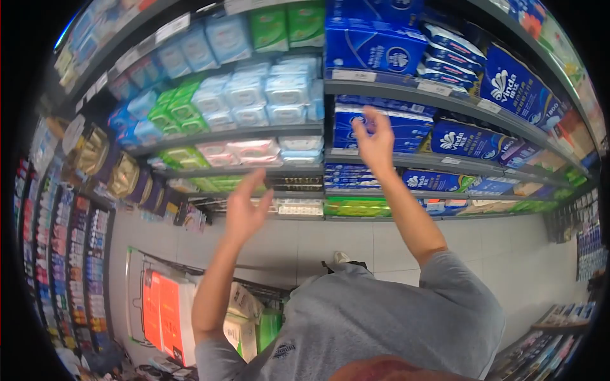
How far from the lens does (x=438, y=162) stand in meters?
0.750

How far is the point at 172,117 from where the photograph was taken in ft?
1.624

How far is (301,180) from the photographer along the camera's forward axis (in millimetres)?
1018

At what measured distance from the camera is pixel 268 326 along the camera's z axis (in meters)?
0.647

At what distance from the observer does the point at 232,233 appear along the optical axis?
0.318 meters

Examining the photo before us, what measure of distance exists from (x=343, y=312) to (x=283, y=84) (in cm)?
51.5

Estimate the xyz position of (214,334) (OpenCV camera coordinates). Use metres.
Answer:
(-0.194, 0.263, 0.279)

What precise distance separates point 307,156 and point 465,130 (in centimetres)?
63.9

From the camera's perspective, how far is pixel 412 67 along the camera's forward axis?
1.073ft

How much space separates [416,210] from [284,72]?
0.474m

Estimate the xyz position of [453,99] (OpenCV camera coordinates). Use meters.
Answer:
(0.386, -0.278, 0.389)

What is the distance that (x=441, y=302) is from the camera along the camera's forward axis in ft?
0.643

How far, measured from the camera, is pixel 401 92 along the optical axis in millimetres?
430

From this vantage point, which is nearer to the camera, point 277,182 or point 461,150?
point 461,150

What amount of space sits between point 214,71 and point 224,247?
575 mm

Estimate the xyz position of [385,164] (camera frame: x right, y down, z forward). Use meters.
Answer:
(0.139, -0.068, 0.360)

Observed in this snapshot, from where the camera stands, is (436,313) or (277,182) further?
(277,182)

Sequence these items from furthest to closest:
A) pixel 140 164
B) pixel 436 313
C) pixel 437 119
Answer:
pixel 140 164 → pixel 437 119 → pixel 436 313

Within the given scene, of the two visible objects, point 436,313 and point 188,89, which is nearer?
point 436,313

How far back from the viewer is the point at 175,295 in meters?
0.525

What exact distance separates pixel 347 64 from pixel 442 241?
435 mm

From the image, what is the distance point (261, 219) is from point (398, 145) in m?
0.567

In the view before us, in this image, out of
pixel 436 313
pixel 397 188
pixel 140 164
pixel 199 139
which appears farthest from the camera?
pixel 140 164
